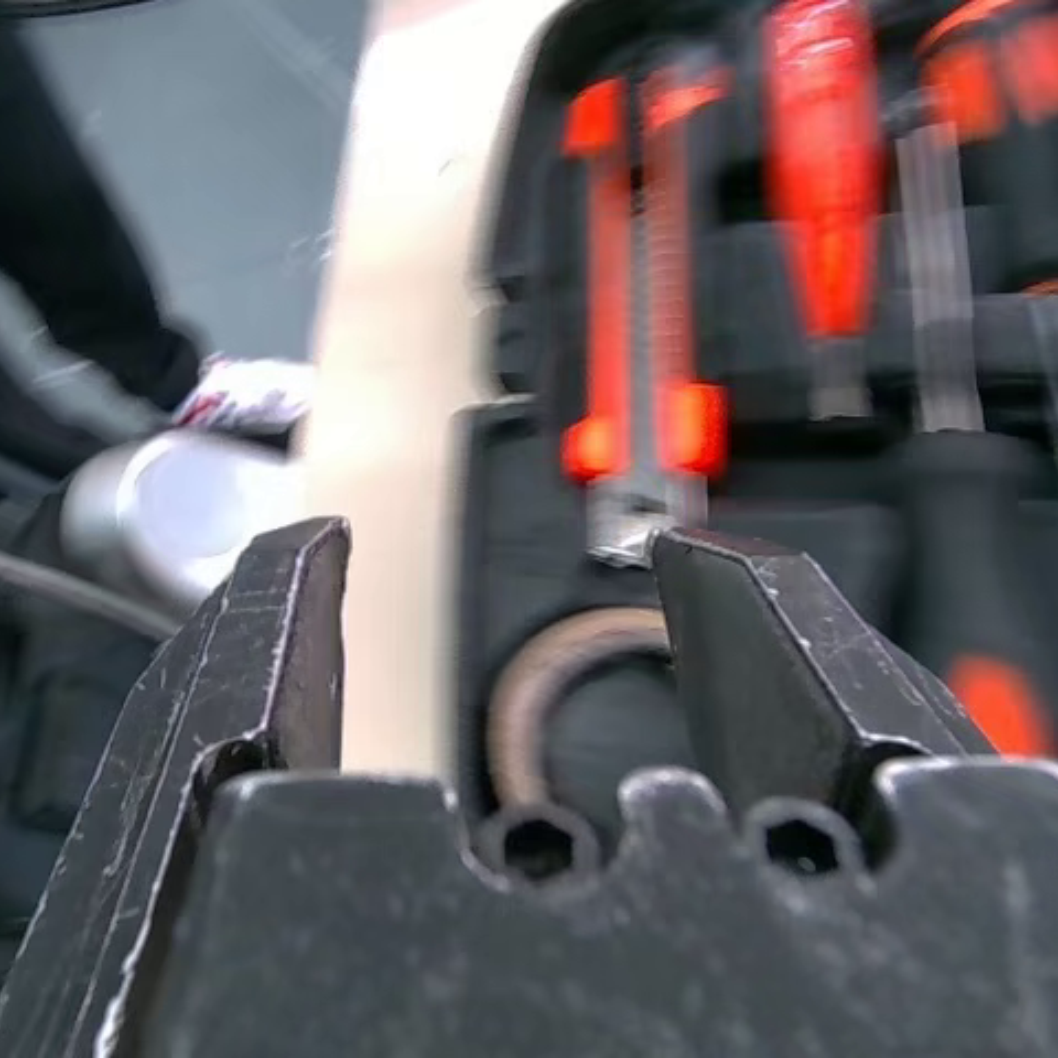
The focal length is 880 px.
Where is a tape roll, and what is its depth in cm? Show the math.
Location: (578, 644)
Endpoints: (491, 777), (634, 607)
Size in pixels = √((634 − 491)² + (777 − 607)²) = 222 px
Actual size ≈ 4.3 cm
Distance from the camera = focal length × actual size ÷ size in pixels = 880 × 4.3 ÷ 222 = 17.0 cm
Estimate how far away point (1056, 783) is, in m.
0.061
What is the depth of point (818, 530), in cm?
16.6
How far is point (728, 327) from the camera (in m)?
0.191
